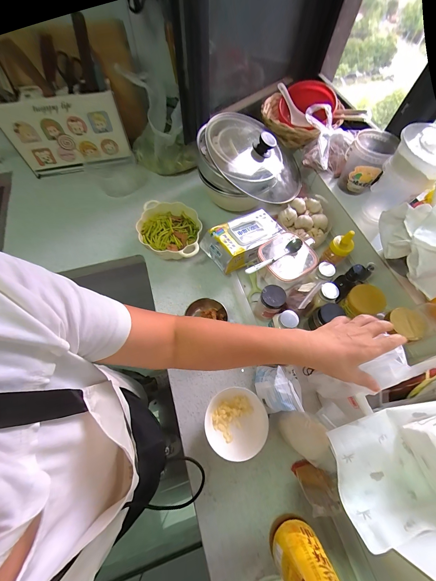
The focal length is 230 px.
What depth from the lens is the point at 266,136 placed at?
2.072ft

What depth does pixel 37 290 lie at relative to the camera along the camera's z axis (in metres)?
0.185

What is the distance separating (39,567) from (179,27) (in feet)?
3.124

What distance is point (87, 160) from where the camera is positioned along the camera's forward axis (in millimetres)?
823

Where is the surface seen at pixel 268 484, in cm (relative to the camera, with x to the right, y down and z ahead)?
(10.3, 39.7, 46.6)

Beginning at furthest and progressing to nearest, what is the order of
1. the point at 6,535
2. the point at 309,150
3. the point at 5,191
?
the point at 5,191 → the point at 309,150 → the point at 6,535

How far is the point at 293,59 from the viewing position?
0.831 m

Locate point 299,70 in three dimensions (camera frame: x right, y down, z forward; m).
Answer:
(0.308, -0.833, 0.863)

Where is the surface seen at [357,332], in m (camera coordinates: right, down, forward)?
(0.200, 0.061, 0.326)

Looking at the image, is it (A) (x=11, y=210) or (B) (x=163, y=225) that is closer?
(B) (x=163, y=225)

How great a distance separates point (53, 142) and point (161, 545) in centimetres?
164.8

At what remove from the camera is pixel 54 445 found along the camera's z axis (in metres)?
0.196

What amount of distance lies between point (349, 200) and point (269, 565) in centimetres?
88.5

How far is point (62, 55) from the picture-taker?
575 mm

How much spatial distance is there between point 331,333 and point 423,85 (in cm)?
67.8

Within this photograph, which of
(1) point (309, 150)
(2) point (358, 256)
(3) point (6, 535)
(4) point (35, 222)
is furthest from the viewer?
(4) point (35, 222)

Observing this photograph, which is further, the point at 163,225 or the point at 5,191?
the point at 5,191

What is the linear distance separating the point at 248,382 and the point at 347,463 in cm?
25.1

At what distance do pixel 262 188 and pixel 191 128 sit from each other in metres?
0.346

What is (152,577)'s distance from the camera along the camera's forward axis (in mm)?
854

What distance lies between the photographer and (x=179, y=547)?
3.273 feet

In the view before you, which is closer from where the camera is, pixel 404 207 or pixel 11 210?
pixel 404 207

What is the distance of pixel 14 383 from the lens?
0.168 m
